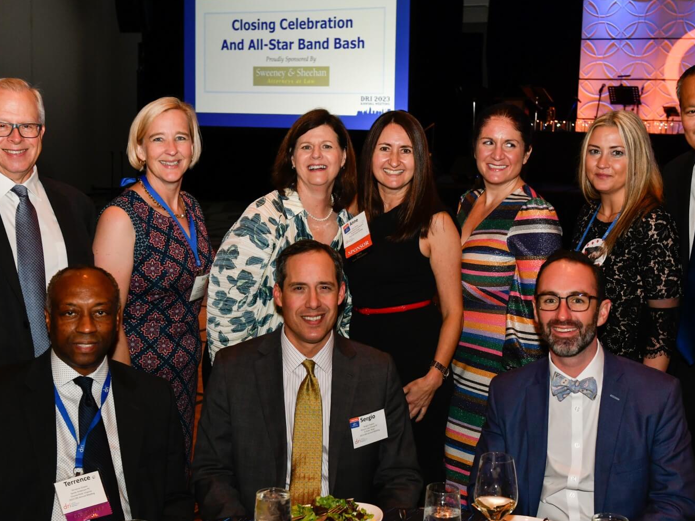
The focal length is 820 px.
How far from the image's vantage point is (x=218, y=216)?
1361cm

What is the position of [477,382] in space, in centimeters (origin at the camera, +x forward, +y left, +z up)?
(305, -49, -46)

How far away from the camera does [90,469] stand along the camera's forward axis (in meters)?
2.20

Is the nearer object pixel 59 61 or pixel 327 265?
pixel 327 265

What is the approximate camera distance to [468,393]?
121 inches

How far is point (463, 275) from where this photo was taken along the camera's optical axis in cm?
309

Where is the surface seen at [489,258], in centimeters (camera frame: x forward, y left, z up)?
(302, -53, 1)

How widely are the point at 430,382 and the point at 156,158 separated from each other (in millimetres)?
1279

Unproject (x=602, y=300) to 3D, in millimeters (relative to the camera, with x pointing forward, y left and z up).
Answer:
(2419, -763, -119)

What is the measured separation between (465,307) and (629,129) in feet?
2.89

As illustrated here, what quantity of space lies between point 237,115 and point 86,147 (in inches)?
260

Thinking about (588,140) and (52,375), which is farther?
(588,140)

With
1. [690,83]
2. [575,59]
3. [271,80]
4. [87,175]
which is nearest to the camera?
[690,83]

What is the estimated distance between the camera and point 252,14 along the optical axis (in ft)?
37.3

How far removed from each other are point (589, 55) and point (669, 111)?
213cm

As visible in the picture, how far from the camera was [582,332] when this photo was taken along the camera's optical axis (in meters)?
2.33

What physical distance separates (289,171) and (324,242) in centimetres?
31

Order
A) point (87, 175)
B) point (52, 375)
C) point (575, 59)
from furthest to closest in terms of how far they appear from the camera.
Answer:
point (87, 175)
point (575, 59)
point (52, 375)

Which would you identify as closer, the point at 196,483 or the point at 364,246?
the point at 196,483

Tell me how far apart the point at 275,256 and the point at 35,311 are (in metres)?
0.82

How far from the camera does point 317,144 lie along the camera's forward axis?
3.05 meters

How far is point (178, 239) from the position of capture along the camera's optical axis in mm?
2889

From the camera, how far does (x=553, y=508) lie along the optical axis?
2308 millimetres
